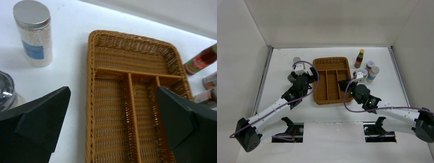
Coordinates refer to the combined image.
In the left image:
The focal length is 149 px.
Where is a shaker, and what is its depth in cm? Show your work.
Location: (35, 33)
Endpoints: (20, 37), (50, 28)
Size in pixels = √((50 − 20)² + (37 − 28)²) = 31 px
Physical size ≈ 5.9 cm
Distance = focal length × physical size / size in pixels = 149 × 5.9 / 31 = 28.4 cm
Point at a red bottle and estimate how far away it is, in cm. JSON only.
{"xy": [205, 56], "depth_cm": 46.5}
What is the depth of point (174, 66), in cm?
47.5
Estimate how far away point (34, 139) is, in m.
0.090
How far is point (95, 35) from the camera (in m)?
0.397
